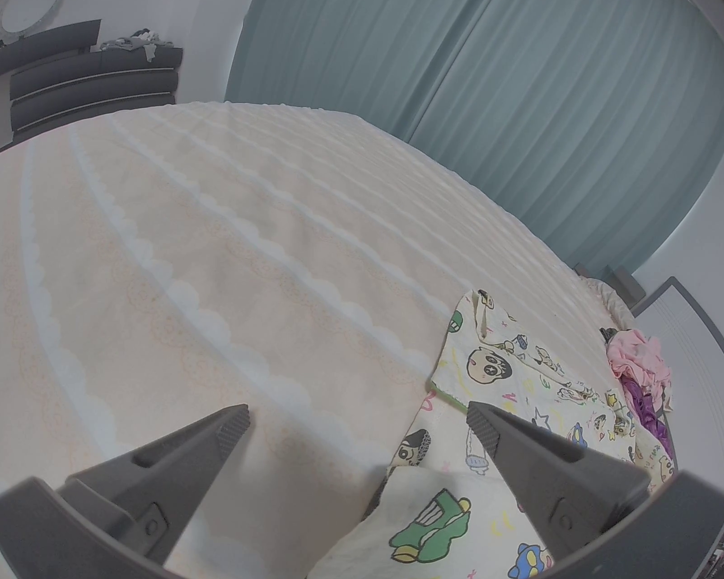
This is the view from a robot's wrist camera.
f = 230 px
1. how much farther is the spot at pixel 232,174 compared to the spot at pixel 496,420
6.1 inches
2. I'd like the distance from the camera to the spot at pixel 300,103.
50.6 inches
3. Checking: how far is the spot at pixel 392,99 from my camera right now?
43.7 inches
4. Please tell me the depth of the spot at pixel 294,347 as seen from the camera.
5.2 inches
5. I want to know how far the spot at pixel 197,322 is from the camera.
4.5 inches
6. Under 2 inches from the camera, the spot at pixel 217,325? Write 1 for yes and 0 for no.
0
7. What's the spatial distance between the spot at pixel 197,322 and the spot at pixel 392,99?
59.5 inches
